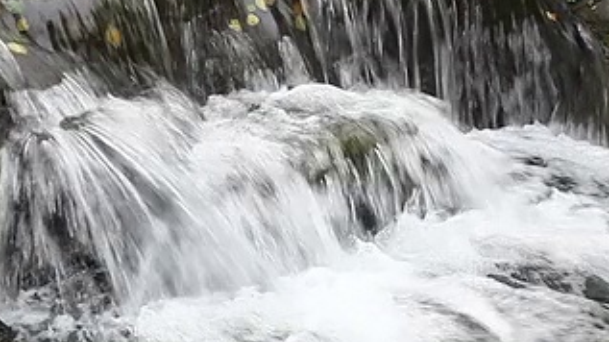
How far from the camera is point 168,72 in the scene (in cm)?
392

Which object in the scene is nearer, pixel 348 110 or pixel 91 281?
pixel 91 281

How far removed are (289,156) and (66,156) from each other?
95cm

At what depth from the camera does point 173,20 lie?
3.98 m

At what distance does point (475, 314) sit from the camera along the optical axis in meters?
3.01

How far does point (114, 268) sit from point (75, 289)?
15 centimetres

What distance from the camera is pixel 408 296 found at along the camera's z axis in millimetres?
3121

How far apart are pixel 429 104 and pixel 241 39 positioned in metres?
1.12

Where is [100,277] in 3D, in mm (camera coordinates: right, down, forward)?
(-736, 385, 2929)

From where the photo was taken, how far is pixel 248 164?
340 cm

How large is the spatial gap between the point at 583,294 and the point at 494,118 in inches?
71.7

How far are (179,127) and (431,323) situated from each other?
137 centimetres

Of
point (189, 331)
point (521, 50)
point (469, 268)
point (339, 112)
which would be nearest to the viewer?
point (189, 331)

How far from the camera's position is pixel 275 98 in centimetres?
408

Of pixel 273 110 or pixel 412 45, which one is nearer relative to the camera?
pixel 273 110

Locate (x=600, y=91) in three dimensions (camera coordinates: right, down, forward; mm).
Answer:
(1773, -479, 4844)

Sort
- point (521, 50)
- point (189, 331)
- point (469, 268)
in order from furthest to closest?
point (521, 50)
point (469, 268)
point (189, 331)

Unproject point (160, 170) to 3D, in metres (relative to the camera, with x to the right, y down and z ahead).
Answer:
(-0.57, 0.00, 3.19)

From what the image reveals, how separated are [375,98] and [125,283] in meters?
1.89

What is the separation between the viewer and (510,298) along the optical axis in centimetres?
311

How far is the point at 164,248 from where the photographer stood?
3.05m

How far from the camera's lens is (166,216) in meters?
3.09

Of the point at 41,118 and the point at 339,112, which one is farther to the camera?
the point at 339,112
